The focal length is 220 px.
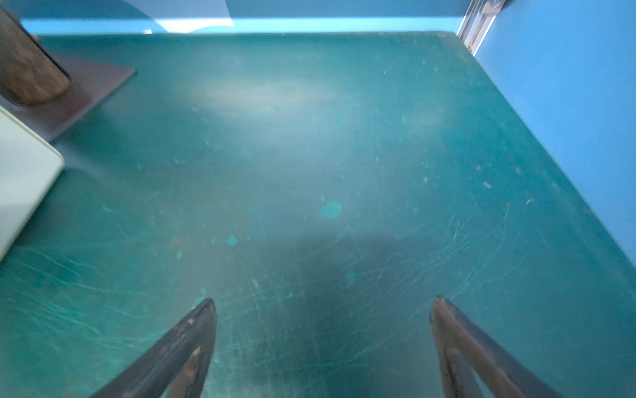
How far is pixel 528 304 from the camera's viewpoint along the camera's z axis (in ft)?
0.543

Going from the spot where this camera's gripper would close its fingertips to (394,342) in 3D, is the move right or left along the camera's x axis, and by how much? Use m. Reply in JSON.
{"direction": "right", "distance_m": 0.051}

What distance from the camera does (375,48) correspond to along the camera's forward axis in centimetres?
37.2

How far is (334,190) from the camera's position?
217mm

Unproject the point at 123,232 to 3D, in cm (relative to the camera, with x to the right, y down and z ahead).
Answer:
(-16.5, 3.3, 18.8)

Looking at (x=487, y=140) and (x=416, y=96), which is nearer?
(x=487, y=140)

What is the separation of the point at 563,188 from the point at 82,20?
71.7 cm

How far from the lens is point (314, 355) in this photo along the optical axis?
5.76 inches

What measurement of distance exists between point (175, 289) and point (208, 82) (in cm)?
25.6

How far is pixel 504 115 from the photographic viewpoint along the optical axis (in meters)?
0.284

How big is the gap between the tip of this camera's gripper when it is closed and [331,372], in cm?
7.5

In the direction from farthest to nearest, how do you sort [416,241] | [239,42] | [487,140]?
[239,42] > [487,140] > [416,241]

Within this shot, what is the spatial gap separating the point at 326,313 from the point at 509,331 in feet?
0.421

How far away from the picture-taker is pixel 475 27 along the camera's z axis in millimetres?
391

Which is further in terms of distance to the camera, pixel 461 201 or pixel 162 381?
pixel 461 201

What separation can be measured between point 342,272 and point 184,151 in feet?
0.662

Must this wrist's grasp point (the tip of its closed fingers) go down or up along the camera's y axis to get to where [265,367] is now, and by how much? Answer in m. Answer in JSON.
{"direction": "down", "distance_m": 0.055}

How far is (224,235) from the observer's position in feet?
0.620

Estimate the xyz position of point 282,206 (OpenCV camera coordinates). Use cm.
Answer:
(-3.3, 1.4, 20.6)

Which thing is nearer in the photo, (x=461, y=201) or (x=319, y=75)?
(x=461, y=201)

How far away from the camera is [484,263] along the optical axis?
0.182 m

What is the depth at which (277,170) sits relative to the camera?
0.749ft

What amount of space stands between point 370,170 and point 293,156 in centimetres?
8.2

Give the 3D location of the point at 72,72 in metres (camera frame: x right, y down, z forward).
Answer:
(-0.346, -0.153, 0.312)

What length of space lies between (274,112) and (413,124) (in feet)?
0.563

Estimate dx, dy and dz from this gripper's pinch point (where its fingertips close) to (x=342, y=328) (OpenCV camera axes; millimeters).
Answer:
(16, 39, 60)

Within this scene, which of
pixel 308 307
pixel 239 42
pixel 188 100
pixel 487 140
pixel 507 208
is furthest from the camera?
pixel 239 42
